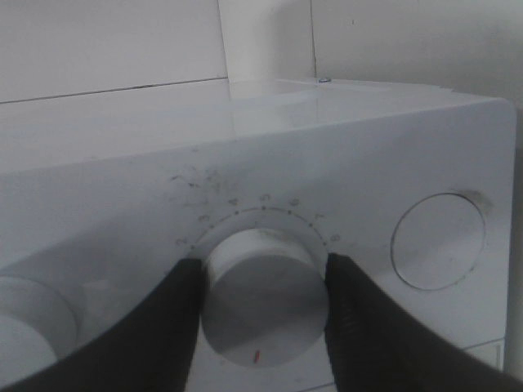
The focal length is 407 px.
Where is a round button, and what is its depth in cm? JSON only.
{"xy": [437, 240], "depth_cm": 13.9}
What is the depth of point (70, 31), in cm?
75.6
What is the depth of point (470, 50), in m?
0.176
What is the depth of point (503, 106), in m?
0.133
